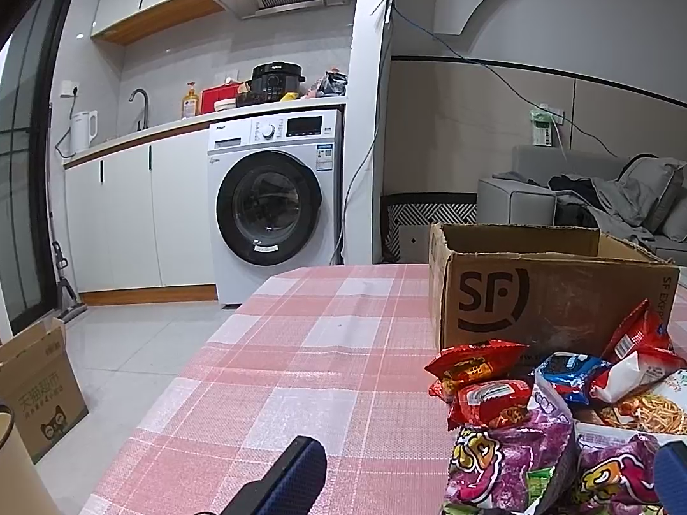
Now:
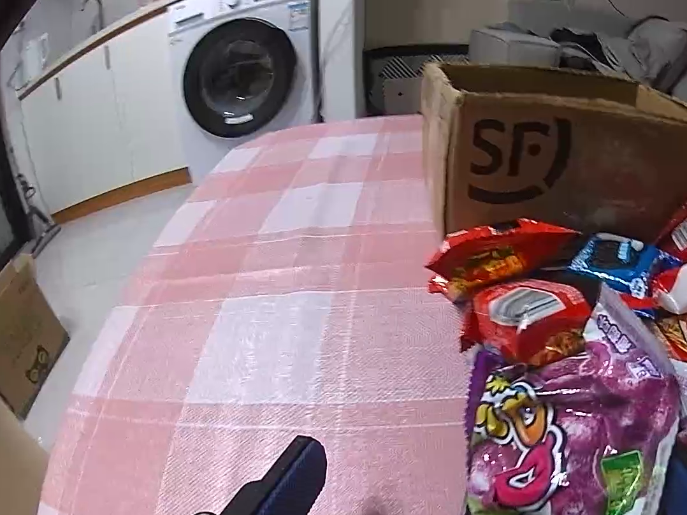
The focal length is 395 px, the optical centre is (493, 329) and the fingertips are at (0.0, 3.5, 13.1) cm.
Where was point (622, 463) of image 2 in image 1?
[541, 474]
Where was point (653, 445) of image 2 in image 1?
[559, 459]
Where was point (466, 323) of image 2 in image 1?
[452, 410]
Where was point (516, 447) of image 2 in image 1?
[477, 471]
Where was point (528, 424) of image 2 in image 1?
[484, 455]
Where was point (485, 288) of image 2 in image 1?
[465, 386]
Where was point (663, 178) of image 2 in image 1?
[603, 306]
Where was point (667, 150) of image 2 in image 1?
[603, 285]
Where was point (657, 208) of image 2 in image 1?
[602, 330]
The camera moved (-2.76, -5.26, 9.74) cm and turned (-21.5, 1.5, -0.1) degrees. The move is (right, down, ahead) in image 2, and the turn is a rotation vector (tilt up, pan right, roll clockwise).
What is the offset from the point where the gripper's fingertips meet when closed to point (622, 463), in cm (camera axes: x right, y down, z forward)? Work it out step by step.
In image 1: (541, 474)
Lens distortion: noticeable, but triangulation still works here
Corrected for the turn = (541, 474) rotated by (21.5, -1.5, 0.1) degrees = (528, 320)
Shift in y = 320 - 463 = -143 px
Pixels from centre = 320 - 329 = -9 px
Depth = (focal length * move down - pixels from centre * move ahead) / shift = (395 * (-5.26) - (-9) * 9.74) / (-143) = (-2077.7 - (-87.66)) / (-143) = -1990.04 / (-143) = 13.9 cm
Right of the camera ≈ 4.9 cm
Down from the camera ≈ 5.2 cm
Offset = (right, down, depth) - fingertips = (4.9, 5.2, 13.9) - (0.0, 3.5, 13.1) = (4.9, 1.7, 0.8) cm
Is that point where the fingertips would close? maybe
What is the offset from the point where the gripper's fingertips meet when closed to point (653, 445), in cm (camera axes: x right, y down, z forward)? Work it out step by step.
In image 1: (559, 459)
Lens distortion: noticeable, but triangulation still works here
Corrected for the turn = (559, 459) rotated by (21.5, -1.5, 0.1) degrees = (545, 306)
Shift in y = 306 - 445 = -139 px
Pixels from centre = 306 - 329 = -23 px
Depth = (focal length * move down - pixels from centre * move ahead) / shift = (395 * (-5.26) - (-23) * 9.74) / (-139) = (-2077.7 - (-224.02)) / (-139) = -1853.68 / (-139) = 13.3 cm
Right of the camera ≈ 6.0 cm
Down from the camera ≈ 4.3 cm
Offset = (right, down, depth) - fingertips = (6.0, 4.3, 13.3) - (0.0, 3.5, 13.1) = (6.0, 0.8, 0.2) cm
Is that point where the fingertips would close? no
